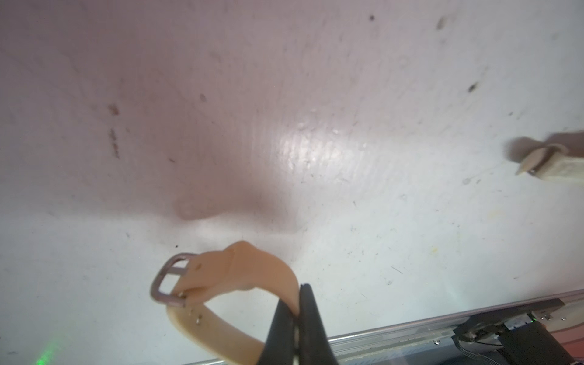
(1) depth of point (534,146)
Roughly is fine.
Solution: Somewhere near 11 cm.
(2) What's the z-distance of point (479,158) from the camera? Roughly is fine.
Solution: Estimated at 11 cm.
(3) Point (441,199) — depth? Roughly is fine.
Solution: It's roughly 12 cm from the lens.
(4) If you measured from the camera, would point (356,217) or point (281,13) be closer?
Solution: Point (281,13) sits closer.
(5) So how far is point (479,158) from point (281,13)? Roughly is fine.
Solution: Roughly 12 cm in a straight line.
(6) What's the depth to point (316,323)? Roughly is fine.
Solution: Around 7 cm.
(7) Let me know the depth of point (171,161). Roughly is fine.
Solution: Approximately 7 cm.
